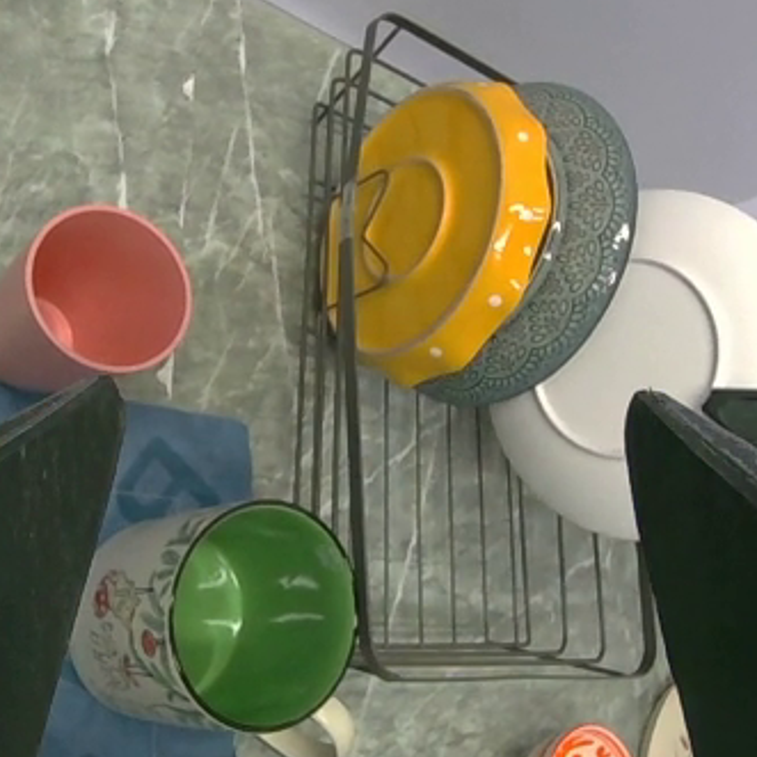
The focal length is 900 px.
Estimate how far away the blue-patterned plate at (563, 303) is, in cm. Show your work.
True span ≈ 18.8 cm
Opposite edges: (498, 401), (596, 101)
Span in pixels = sqrt((596 - 498)^2 + (401 - 101)^2) = 316 px
Distance = focal length * true span / span in pixels = 900 * 18.8 / 316 = 53.5 cm
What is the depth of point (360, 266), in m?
0.566
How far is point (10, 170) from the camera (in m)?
0.495
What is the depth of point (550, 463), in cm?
51.5
